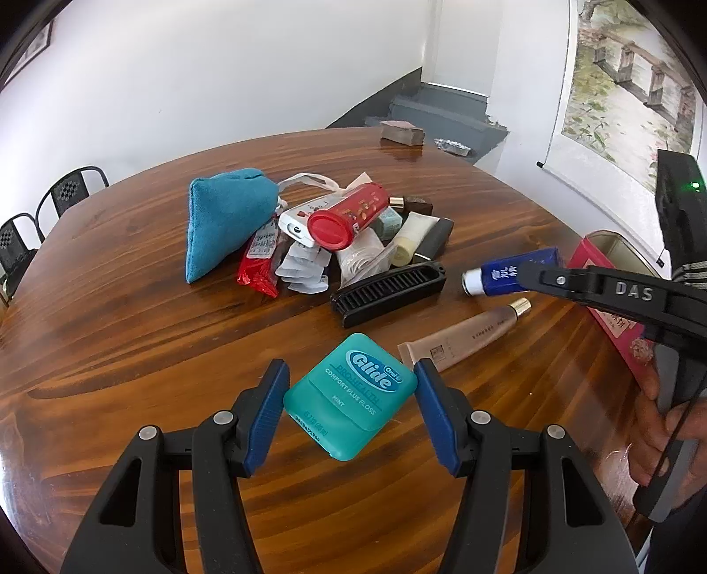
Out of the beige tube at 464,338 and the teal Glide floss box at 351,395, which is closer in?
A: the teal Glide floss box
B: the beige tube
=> A
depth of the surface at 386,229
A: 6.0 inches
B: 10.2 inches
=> B
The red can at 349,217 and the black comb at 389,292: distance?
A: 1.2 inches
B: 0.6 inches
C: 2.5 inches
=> C
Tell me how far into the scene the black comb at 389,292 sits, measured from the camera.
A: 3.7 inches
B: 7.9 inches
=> B
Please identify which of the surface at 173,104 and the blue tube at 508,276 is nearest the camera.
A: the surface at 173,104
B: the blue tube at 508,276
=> B
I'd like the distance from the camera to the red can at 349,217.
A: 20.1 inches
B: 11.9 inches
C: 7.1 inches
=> C
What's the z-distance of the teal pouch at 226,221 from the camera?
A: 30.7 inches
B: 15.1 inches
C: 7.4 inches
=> C
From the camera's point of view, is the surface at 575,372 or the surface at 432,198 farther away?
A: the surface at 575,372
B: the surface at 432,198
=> B
